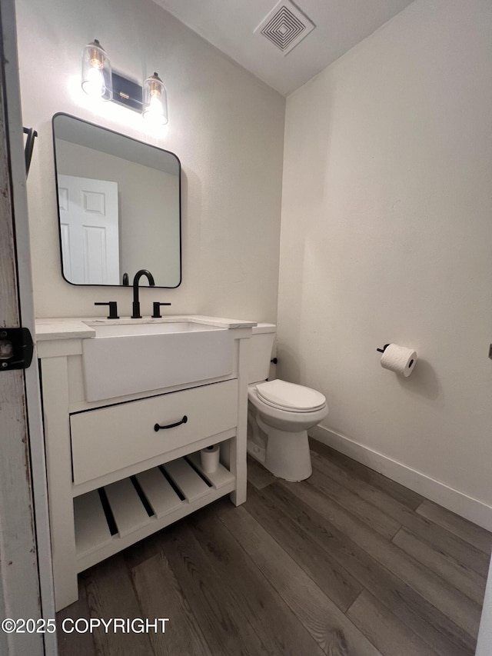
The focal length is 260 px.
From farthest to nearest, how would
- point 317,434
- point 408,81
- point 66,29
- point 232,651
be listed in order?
point 317,434 → point 408,81 → point 66,29 → point 232,651

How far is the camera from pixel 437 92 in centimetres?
122

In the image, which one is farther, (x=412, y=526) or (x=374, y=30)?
(x=374, y=30)

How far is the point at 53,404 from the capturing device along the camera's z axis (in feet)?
2.41

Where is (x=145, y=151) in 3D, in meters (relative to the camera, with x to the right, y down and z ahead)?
(-0.52, -0.92, 1.34)

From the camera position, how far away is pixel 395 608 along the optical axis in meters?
0.83

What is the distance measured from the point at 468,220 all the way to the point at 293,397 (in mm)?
1164

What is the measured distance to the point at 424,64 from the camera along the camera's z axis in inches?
49.2

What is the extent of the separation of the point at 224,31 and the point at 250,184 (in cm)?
76

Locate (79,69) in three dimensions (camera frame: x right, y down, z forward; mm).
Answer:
(-735, -1141, 1143)

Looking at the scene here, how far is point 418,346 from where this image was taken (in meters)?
1.34

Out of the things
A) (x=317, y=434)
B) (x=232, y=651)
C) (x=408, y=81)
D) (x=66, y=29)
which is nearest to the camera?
(x=232, y=651)

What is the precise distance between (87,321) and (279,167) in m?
1.70

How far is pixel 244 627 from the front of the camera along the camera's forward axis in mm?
770

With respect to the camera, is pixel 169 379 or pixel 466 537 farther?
pixel 466 537

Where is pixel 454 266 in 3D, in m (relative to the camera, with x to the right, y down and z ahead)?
(0.98, -0.29, 1.21)

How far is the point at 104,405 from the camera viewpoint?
2.73 feet

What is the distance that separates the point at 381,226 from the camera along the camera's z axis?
1.45 meters

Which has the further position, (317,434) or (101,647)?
(317,434)

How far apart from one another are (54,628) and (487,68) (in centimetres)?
222

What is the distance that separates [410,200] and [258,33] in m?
1.25

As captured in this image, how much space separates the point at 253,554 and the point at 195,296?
4.15 ft

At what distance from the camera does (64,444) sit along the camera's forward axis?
0.76 metres
